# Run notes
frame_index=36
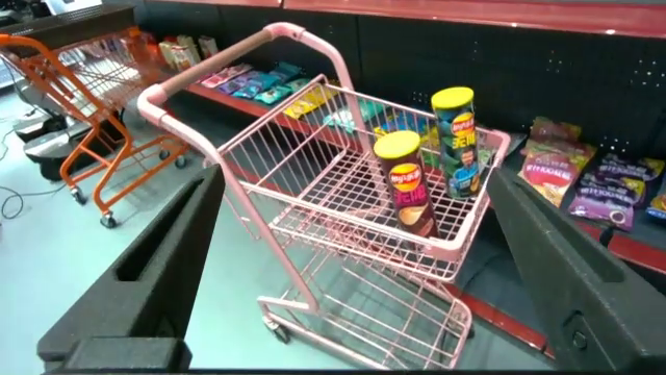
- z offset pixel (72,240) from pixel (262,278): 0.4 m.
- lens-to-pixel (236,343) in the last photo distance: 1.1 m.
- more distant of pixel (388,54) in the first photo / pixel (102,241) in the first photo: Pixel (102,241) in the first photo.
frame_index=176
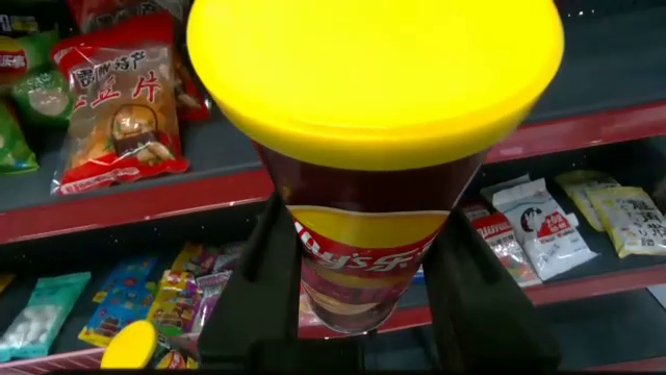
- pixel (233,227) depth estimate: 0.9 m.
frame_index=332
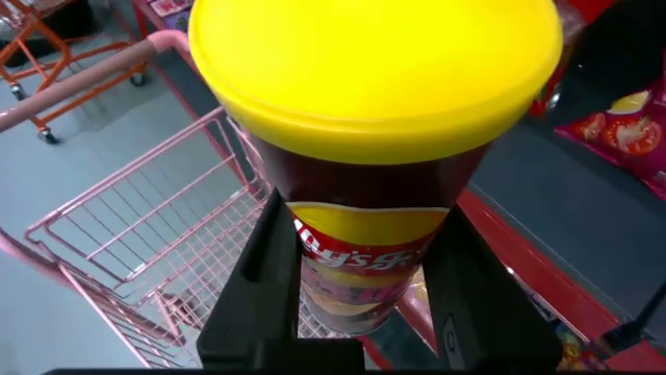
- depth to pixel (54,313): 1.2 m.
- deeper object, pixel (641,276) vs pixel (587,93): Pixel (587,93).
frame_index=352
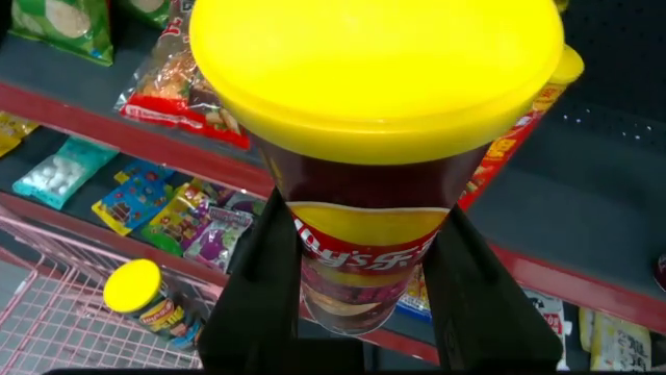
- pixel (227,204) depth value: 0.8 m.
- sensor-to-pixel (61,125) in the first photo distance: 2.2 m.
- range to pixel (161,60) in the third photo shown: 1.8 m.
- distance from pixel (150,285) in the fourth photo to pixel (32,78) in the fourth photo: 0.3 m.
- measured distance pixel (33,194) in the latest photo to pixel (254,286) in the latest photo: 1.0 m.
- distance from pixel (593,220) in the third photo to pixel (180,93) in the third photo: 1.8 m.
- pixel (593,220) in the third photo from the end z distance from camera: 0.8 m.
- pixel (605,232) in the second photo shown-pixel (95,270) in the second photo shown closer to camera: Pixel (605,232) in the second photo shown.
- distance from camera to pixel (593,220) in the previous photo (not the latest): 0.4 m.
